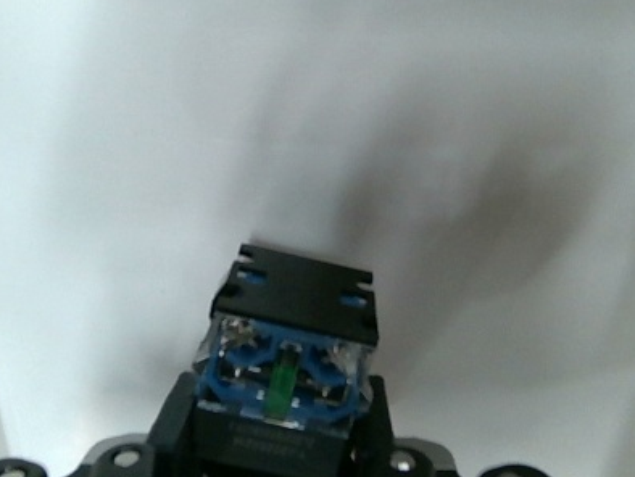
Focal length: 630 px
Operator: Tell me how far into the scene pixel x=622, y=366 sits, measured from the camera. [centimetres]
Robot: Depth: 16.8 centimetres.
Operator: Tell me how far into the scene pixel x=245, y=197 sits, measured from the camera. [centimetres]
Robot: Depth: 15.3 centimetres.
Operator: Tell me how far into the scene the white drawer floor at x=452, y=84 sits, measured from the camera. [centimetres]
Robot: Depth: 13.5 centimetres.
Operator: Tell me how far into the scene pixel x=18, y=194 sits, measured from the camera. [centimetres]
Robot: Depth: 15.7 centimetres.
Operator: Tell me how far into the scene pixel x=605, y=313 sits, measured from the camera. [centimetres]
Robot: Depth: 16.1 centimetres.
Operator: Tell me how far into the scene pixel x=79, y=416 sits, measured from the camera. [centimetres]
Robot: Depth: 19.2 centimetres.
